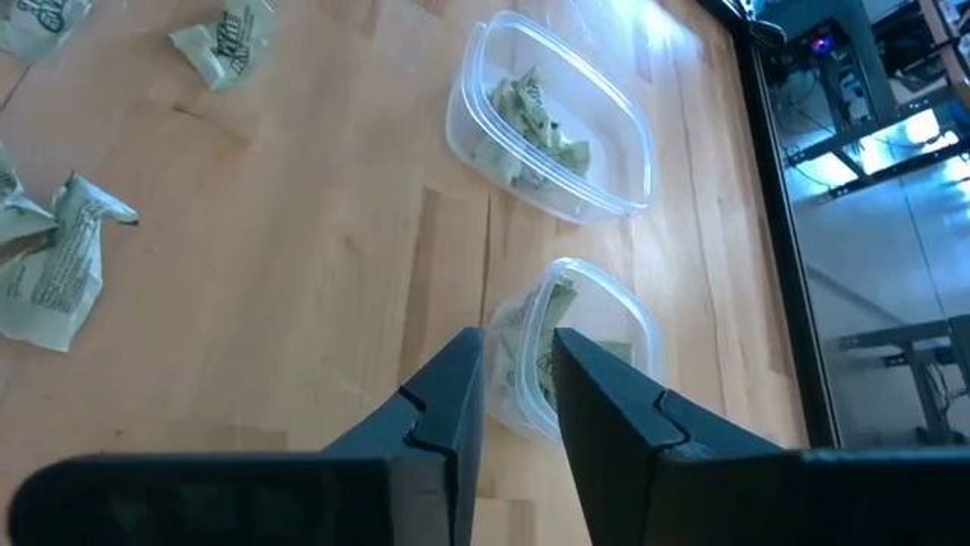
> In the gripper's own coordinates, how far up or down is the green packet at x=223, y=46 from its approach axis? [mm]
up 72 mm
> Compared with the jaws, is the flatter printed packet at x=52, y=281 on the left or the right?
left
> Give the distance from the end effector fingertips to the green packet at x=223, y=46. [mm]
209 mm
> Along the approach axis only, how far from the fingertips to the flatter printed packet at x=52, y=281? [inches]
2.1 in
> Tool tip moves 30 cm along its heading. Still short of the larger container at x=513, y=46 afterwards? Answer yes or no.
no
